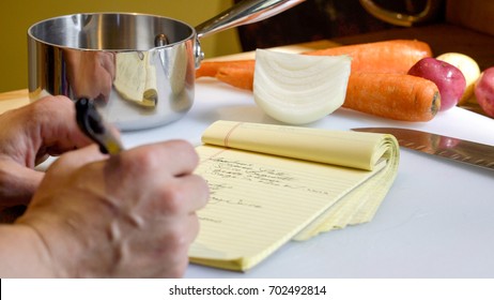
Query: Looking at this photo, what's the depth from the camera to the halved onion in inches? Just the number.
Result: 38.5
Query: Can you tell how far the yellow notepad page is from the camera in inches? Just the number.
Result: 32.1
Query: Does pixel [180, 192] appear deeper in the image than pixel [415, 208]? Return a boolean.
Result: false
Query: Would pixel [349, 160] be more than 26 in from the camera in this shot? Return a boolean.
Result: true
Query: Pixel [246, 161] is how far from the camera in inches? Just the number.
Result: 33.9
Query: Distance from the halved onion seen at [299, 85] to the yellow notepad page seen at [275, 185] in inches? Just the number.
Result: 7.1
